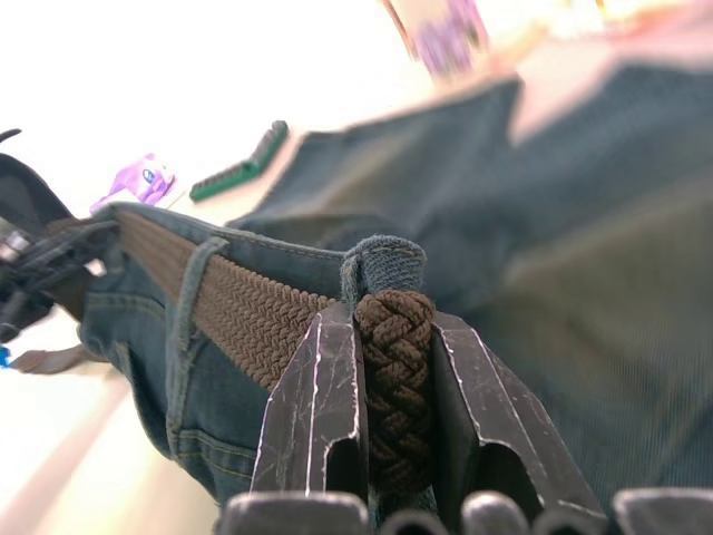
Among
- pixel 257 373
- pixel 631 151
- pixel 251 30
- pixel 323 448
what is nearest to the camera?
pixel 323 448

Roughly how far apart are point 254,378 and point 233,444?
0.142 ft

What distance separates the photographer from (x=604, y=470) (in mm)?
147

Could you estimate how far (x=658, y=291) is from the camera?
181mm

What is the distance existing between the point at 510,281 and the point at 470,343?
0.506 feet

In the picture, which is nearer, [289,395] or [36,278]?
[289,395]

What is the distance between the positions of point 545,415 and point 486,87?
1.334 feet

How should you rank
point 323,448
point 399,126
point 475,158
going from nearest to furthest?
point 323,448
point 475,158
point 399,126

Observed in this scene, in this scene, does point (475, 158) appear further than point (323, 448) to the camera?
Yes

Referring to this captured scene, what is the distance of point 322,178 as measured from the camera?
44.7 centimetres

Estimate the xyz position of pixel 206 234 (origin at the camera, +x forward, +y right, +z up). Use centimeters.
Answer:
(18.6, -6.6, 1.4)

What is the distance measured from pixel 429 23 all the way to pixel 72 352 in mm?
486

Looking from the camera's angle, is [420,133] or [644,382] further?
[420,133]

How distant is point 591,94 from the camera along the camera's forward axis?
1.031 feet

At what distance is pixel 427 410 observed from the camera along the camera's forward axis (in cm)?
7.5

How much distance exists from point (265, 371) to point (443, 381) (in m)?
0.069

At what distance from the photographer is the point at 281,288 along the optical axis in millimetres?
129

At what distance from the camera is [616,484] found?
14.2 centimetres

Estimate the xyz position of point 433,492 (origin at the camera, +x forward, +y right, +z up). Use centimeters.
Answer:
(7.3, 1.2, -3.8)

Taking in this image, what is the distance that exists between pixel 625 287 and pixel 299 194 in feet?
1.072

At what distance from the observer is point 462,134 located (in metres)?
0.360

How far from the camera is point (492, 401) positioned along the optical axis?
0.211ft

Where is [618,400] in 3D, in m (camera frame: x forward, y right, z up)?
(0.162, 0.096, -0.050)
